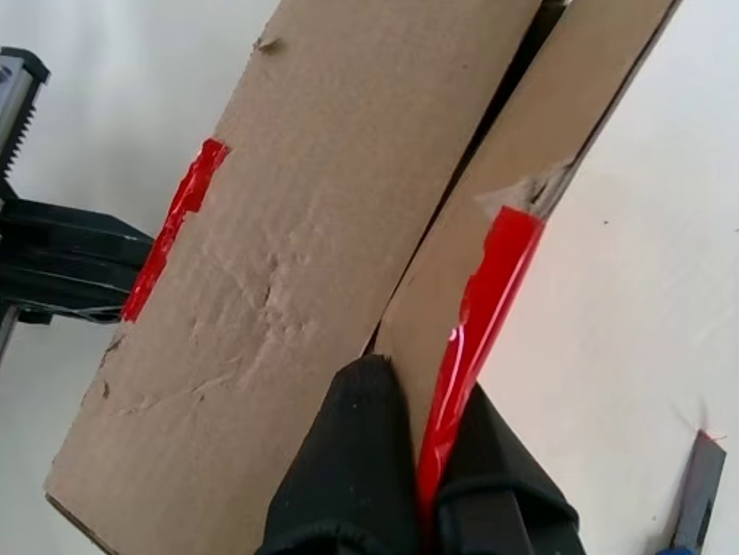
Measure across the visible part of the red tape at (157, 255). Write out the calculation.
True size ~ 4.4 cm
Edges: (124, 319), (218, 140)
Size in the image = sqrt((218 - 124)**2 + (319 - 140)**2) = 202 px
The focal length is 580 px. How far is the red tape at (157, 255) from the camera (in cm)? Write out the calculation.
Depth = focal length * true size / size in the image = 580 * 4.4 / 202 = 12.6 cm
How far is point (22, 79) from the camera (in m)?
0.187
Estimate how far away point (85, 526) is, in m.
0.118
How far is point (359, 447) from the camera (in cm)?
6.3
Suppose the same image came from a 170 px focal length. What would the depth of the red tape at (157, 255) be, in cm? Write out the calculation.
Depth = focal length * true size / size in the image = 170 * 4.4 / 202 = 3.7 cm
